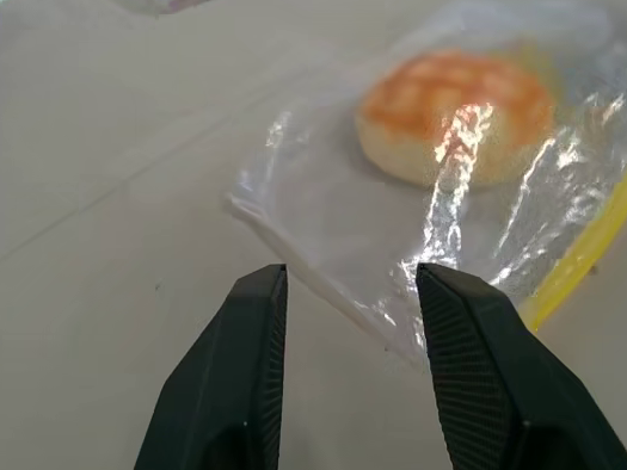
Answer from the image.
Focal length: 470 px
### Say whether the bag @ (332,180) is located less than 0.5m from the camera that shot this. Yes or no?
yes

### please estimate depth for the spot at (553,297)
0.167m

